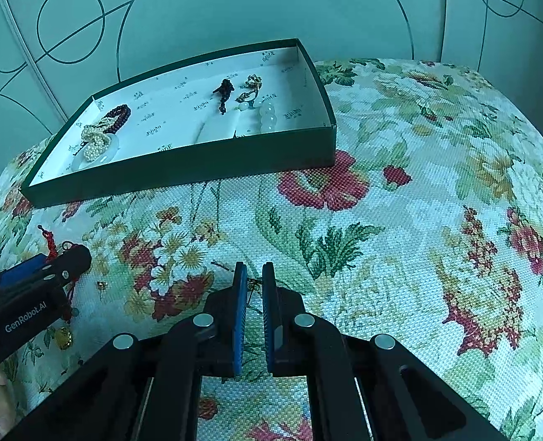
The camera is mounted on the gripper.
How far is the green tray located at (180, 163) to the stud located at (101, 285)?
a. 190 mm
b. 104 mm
b
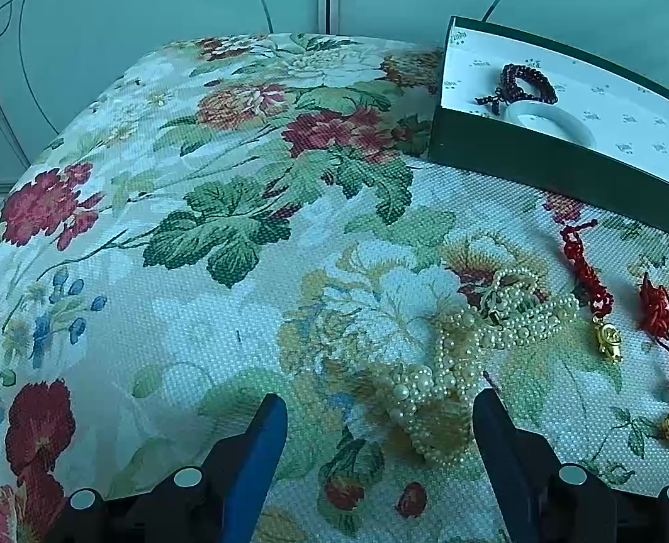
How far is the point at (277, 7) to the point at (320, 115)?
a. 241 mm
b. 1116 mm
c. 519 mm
a
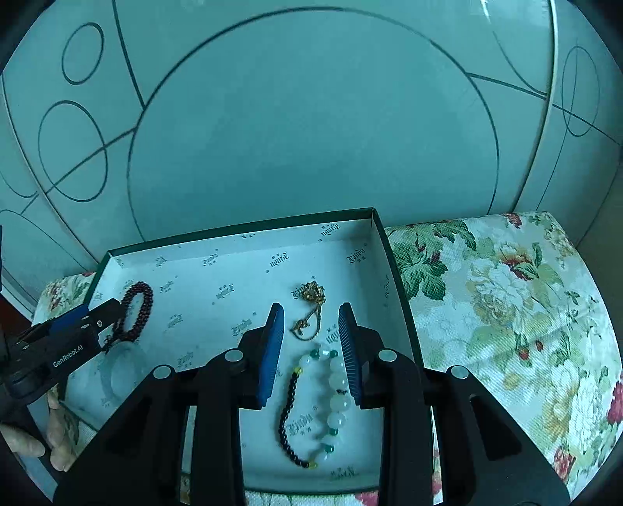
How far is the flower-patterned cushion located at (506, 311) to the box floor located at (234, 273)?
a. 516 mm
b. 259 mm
b
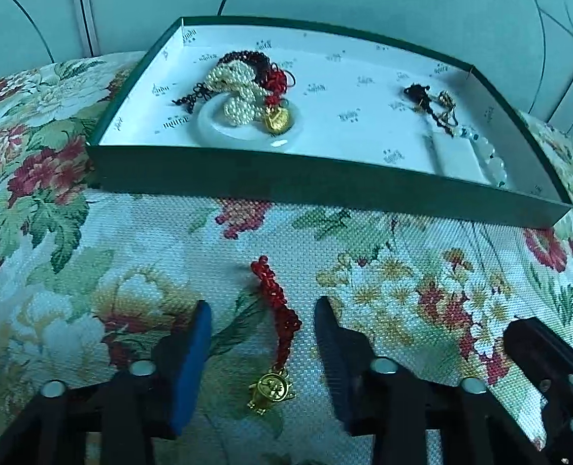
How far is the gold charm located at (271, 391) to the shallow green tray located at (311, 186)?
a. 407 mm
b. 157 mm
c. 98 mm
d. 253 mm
c
